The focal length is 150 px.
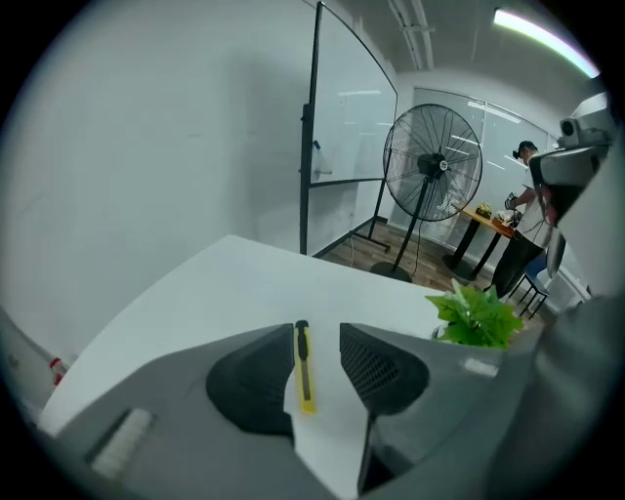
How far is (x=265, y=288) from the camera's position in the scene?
0.22m

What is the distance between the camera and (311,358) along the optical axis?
0.14m

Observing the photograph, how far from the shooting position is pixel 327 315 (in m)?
0.19

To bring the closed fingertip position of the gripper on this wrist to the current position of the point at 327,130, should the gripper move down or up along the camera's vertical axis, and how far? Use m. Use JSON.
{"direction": "up", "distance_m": 0.565}

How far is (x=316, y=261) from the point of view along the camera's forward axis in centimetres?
27.7

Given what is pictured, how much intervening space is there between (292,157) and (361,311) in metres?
0.90

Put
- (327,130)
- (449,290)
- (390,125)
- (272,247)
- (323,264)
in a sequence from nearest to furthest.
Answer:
(323,264), (272,247), (327,130), (390,125), (449,290)

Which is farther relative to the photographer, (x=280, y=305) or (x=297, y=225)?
(x=297, y=225)

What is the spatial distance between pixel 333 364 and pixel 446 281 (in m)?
1.96

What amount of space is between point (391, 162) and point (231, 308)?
1.13 m

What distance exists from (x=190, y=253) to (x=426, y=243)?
2.81m

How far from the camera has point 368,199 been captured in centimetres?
198.8

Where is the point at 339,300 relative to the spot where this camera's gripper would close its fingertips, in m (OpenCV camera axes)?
(0.028, 0.018, 0.098)

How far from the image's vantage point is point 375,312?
0.19m

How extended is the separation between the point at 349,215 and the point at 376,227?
2.967 feet

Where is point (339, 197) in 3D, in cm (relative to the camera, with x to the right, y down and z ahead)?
(23.8, -52.1, 136.2)

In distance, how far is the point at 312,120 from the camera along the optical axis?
0.44 meters

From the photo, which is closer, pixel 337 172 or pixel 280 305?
pixel 280 305

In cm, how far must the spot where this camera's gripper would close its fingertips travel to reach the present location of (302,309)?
9.3

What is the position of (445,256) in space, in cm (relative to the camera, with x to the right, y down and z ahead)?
(199.6, 7.4, 180.4)

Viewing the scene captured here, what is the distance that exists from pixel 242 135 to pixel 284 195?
41.3 cm

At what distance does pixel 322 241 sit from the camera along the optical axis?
4.672ft

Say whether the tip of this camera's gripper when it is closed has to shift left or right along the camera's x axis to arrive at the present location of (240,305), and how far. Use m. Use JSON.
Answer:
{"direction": "left", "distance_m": 0.117}

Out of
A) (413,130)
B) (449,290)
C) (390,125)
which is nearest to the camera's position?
(413,130)

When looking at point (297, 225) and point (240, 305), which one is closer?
point (240, 305)

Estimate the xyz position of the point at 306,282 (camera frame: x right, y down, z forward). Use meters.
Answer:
(-0.014, 0.051, 0.235)

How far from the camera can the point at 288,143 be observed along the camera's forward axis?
71.7 cm
